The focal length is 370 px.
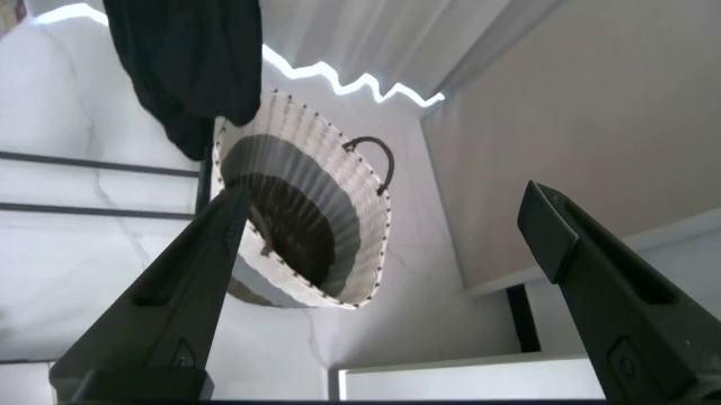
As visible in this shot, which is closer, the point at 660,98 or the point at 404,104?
the point at 660,98

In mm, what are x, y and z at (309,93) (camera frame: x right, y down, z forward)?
(-193, -433, 1461)

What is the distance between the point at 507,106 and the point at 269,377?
119.8 centimetres

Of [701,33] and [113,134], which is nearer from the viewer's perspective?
[701,33]

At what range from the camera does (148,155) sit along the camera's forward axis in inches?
44.33

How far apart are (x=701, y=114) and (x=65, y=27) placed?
1.815 m

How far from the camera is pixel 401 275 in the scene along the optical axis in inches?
51.30

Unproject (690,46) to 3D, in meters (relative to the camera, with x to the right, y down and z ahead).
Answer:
(0.820, -0.385, 0.895)

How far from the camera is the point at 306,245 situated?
3.808 ft

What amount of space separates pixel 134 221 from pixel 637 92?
4.685ft

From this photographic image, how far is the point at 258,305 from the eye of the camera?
1057mm

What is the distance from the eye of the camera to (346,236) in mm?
1025

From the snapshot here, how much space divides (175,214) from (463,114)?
116.0 cm

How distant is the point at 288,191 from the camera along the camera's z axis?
110.6 centimetres

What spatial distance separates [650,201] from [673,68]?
345mm

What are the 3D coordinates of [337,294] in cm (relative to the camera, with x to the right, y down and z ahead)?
(-4.9, 21.9, 88.0)

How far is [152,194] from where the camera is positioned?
42.84 inches

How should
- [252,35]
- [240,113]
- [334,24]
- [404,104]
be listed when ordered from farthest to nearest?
[404,104] → [334,24] → [240,113] → [252,35]

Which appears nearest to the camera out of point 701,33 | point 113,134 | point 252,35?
point 252,35

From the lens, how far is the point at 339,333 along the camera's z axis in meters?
1.104

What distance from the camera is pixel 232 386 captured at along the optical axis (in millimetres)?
938

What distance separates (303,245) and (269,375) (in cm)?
38.2

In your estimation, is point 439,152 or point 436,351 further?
point 439,152
